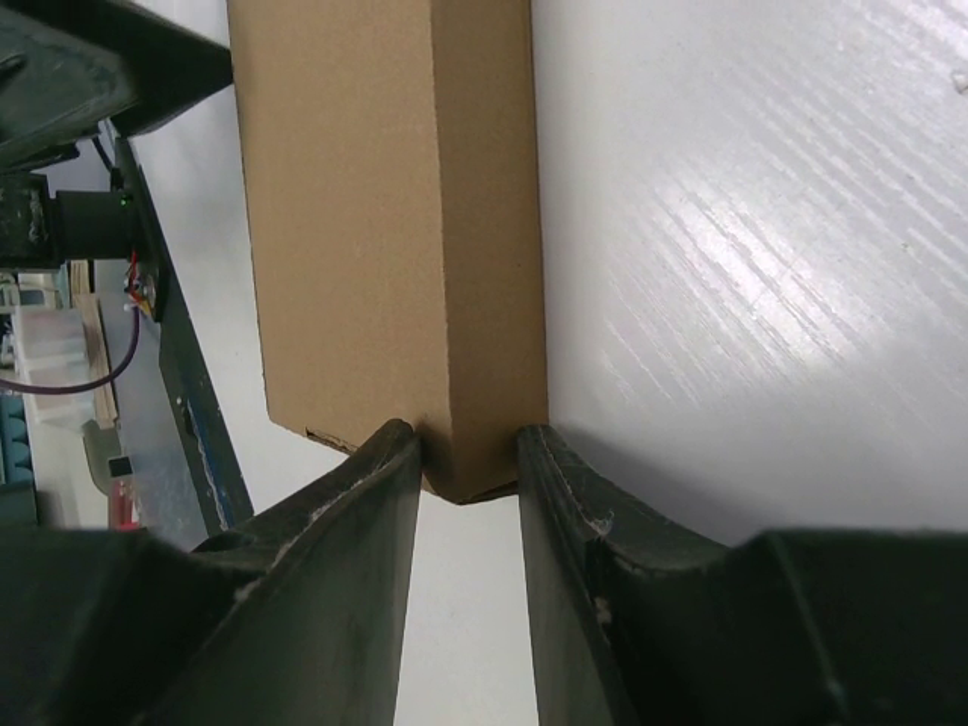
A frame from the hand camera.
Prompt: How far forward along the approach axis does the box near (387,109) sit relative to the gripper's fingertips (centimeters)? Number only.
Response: 5.4

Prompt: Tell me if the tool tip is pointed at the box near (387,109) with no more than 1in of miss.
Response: No.

